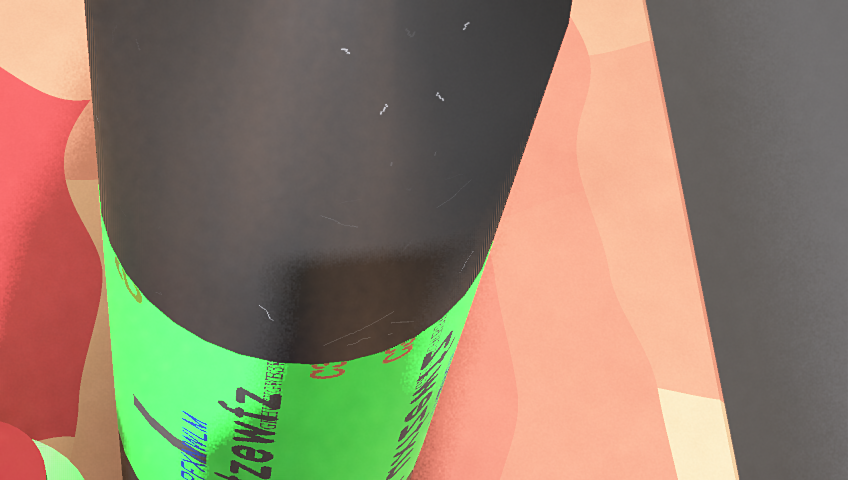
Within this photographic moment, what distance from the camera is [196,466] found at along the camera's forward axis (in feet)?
1.251

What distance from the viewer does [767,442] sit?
46.86 inches

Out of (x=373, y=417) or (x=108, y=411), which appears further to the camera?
(x=108, y=411)

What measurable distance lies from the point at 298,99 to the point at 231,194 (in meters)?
0.028

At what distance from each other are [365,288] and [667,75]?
1095 millimetres

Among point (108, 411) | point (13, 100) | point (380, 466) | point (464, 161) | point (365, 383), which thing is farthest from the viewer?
point (13, 100)

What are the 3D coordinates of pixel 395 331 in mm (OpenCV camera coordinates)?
(-6, 19, 320)

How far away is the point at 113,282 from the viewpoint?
343 mm

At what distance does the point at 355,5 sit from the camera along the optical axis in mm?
241

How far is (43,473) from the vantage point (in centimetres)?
35.5

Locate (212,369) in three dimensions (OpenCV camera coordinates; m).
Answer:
(-0.045, 0.028, 0.331)

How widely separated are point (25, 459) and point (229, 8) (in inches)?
6.04

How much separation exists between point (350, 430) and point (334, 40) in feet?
0.448

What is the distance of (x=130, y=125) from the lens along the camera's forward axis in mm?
274

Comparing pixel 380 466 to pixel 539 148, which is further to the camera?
pixel 539 148

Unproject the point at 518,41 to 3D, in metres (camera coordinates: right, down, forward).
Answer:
(0.016, -0.033, 0.261)

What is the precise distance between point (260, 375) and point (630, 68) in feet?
0.927

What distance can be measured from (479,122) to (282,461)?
0.134 meters

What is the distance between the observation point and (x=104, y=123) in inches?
11.35

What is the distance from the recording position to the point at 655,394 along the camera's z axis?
0.505m

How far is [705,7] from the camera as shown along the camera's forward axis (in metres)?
1.402

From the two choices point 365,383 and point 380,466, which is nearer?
point 365,383

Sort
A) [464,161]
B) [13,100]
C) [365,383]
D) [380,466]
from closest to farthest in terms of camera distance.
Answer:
[464,161] → [365,383] → [380,466] → [13,100]
